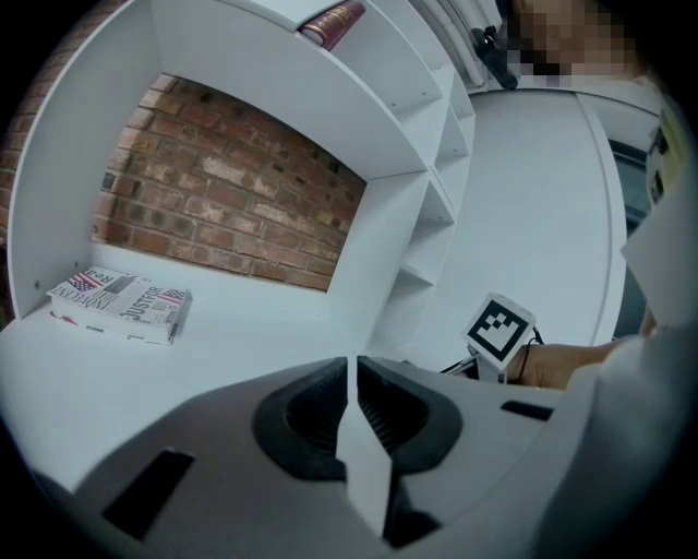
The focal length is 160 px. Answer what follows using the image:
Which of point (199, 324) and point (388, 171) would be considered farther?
point (388, 171)

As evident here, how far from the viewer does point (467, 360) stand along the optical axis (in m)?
0.157

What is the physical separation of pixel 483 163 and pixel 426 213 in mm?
731

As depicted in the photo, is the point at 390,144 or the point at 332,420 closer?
the point at 332,420

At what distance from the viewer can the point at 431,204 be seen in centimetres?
48.5

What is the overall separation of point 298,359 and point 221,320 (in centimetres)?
18.8

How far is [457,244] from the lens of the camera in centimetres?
79.9

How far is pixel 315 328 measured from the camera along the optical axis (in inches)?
17.65

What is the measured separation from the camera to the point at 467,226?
30.34 inches

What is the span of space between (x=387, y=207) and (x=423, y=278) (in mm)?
240

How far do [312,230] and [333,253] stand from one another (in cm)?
12.5

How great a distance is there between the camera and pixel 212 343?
0.225 meters

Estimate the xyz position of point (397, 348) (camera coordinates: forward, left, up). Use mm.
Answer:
(506, -158, -230)

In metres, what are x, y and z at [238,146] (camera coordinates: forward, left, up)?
(0.323, 0.301, 0.360)

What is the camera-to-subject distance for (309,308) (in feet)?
1.727

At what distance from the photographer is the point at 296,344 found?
0.338 m

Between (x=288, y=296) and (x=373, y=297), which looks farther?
(x=288, y=296)
